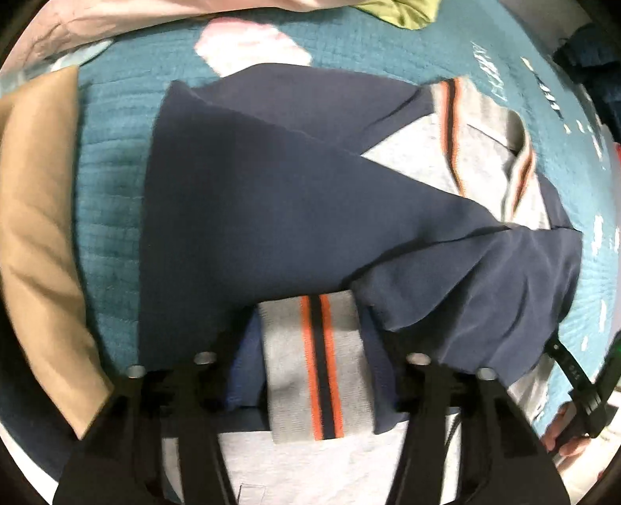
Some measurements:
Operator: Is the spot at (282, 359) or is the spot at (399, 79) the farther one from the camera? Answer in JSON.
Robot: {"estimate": "spot at (399, 79)"}
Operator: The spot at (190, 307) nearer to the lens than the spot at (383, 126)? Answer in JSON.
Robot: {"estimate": true}
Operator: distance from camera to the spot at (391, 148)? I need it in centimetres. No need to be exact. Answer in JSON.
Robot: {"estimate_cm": 13}
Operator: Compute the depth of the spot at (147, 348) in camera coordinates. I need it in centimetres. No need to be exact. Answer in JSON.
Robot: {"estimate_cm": 11}
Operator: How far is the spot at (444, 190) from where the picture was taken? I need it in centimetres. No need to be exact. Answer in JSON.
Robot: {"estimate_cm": 14}
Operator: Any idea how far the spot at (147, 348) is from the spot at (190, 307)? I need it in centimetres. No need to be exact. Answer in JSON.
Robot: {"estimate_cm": 4}
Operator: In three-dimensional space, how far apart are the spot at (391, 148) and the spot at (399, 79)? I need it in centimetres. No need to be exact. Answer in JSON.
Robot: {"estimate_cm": 7}
